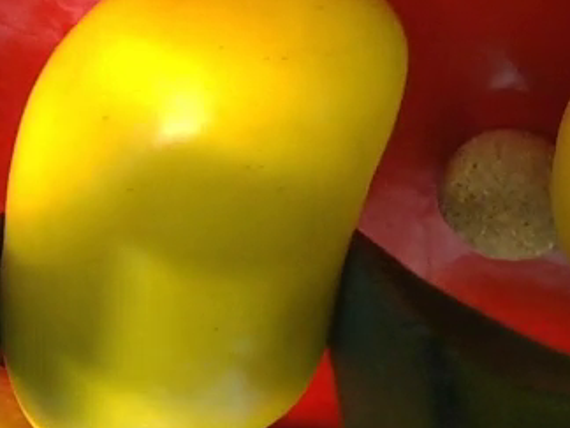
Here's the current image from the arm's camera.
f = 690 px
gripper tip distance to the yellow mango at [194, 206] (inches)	1.9
